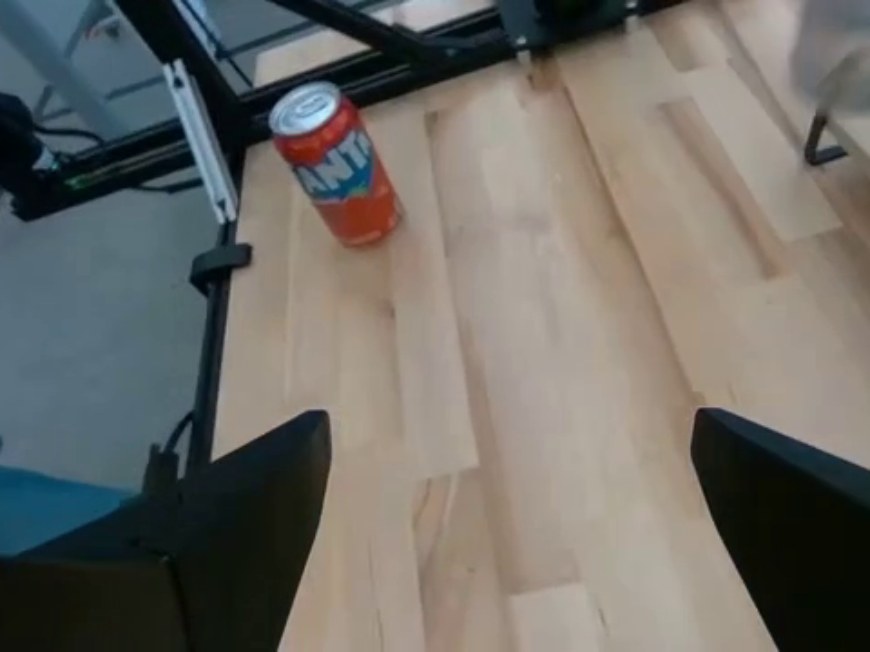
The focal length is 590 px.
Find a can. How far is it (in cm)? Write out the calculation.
Pixel: (325, 145)
Edge pixels: (291, 90), (385, 235)
Apparent size = √((385 − 291)² + (235 − 90)²) = 173 px
True size ≈ 12.9 cm
Distance from the camera = focal length × true size / apparent size = 590 × 12.9 / 173 = 44.0 cm
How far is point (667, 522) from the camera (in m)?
0.33
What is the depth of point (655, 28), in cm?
56.2
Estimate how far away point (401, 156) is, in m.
0.56
